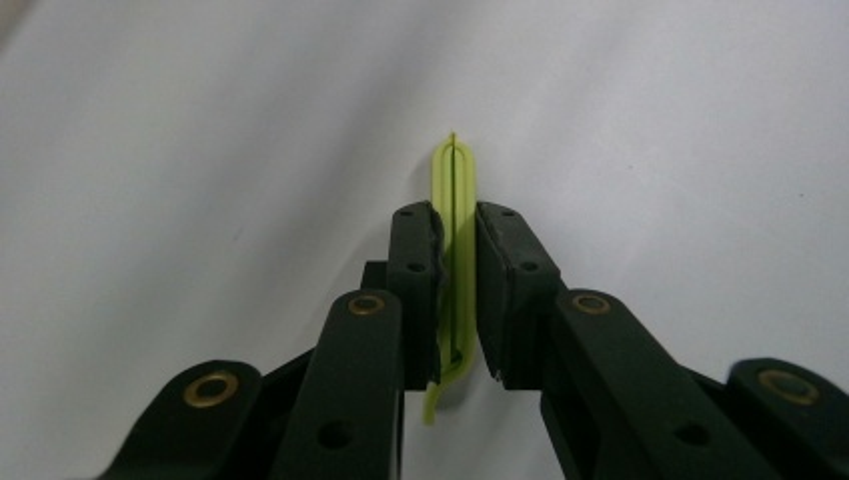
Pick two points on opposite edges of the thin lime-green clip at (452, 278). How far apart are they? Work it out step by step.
Real span ≈ 5.6 cm
Edge pixels: (449, 385), (457, 137)
Apparent span = sqrt((457 - 449)^2 + (385 - 137)^2) = 248 px
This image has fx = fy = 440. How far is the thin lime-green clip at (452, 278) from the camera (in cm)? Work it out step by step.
Distance from the camera = focal length * real span / apparent span = 440 * 5.6 / 248 = 9.9 cm
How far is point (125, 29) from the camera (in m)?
0.12
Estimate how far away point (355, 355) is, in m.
0.06
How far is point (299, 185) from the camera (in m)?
0.12
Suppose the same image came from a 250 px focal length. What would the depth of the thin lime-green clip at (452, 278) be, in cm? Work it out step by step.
Distance from the camera = focal length * real span / apparent span = 250 * 5.6 / 248 = 5.6 cm
